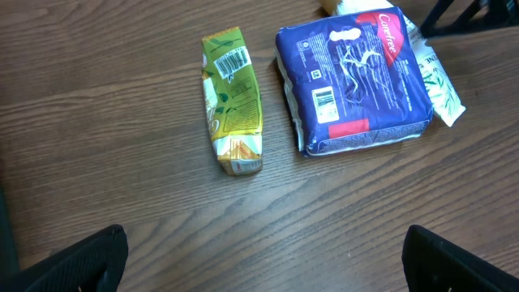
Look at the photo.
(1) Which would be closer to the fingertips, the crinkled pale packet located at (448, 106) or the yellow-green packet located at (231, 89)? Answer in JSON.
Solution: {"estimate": "yellow-green packet"}
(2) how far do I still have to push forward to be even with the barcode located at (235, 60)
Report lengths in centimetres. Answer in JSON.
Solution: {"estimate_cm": 18.3}
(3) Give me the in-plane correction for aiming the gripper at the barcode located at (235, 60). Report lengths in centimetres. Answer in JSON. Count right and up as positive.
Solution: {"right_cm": -2.3, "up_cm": 3.6}
